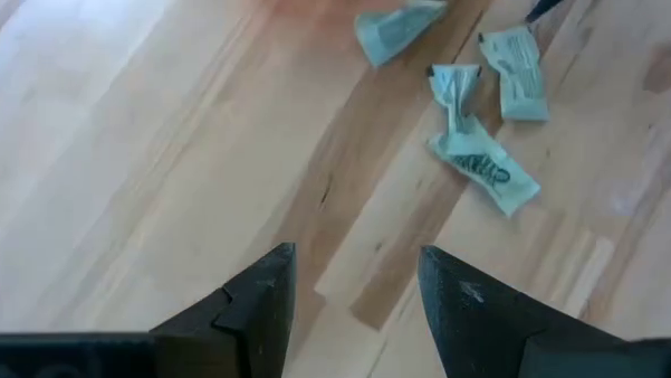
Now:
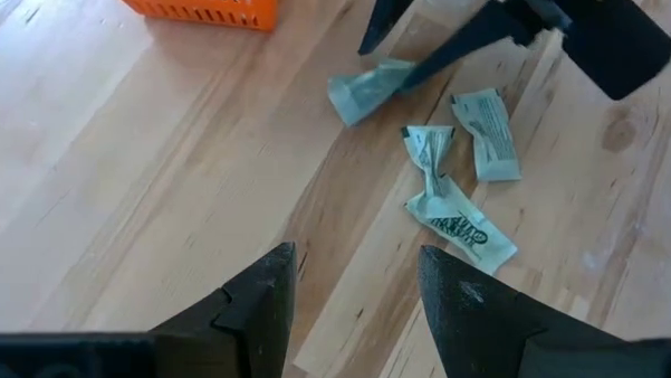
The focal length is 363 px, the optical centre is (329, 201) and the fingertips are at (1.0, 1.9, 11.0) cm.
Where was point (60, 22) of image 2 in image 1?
out of view
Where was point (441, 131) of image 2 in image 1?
[467, 70]
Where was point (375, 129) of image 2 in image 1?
[402, 67]
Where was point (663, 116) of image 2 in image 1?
out of view
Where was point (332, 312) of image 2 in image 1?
[352, 243]
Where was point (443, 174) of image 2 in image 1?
[468, 114]
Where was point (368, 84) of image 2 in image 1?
[397, 23]
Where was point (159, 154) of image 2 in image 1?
[192, 91]
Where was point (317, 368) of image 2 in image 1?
[336, 293]
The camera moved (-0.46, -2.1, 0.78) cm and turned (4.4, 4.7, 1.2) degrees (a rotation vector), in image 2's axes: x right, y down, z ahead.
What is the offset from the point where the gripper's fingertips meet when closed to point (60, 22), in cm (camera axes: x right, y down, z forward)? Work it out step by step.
Same point in image 1: out of view, so can't triangulate
Depth ≈ 22.7 cm
Right of the camera ≈ -17.1 cm
Down from the camera ≈ -11.3 cm
Offset = (right, down, depth) − fingertips = (-17.1, -11.3, 22.7) − (1.0, 1.9, 11.0) = (-18.1, -13.2, 11.7) cm
Would closing now pinch that exact spot? no
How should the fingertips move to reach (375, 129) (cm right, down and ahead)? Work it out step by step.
Same point in image 1: (402, 67)
Lens distortion: small
Corrected for the turn = (402, 67) rotated by (-4.4, -4.7, -1.2) degrees = (368, 98)
Disparity in y = 98 − 129 = -31 px
Pixels from centre = 98 − 201 = -103 px
Depth = (focal length × move down − pixels from centre × move ahead) / disparity = (363 × (-2.1) − (-103) × 0.78) / (-31) = (-762.3 − (-80.34)) / (-31) = -681.96 / (-31) = 22.0 cm
Right of the camera = (x − centre x) × depth / focal length = (375 − 329) × 22.0 / 363 = 2.8 cm
Down from the camera = (y − centre y) × depth / focal length = (129 − 201) × 22.0 / 363 = -4.4 cm
Offset = (right, down, depth) − fingertips = (2.8, -4.4, 22.0) − (1.0, 1.9, 11.0) = (1.8, -6.3, 11.0) cm
Would closing now pinch that exact spot? no
